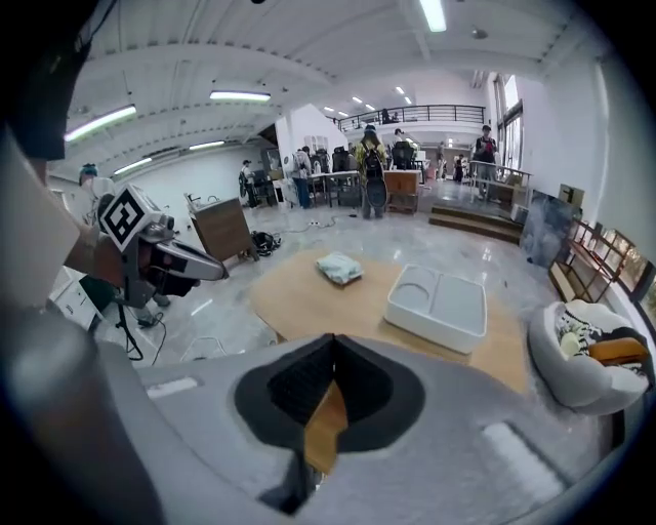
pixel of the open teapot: not in view
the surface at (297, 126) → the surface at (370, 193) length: 3.41 m
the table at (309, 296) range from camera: 0.55 m
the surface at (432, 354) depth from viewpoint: 0.31 m
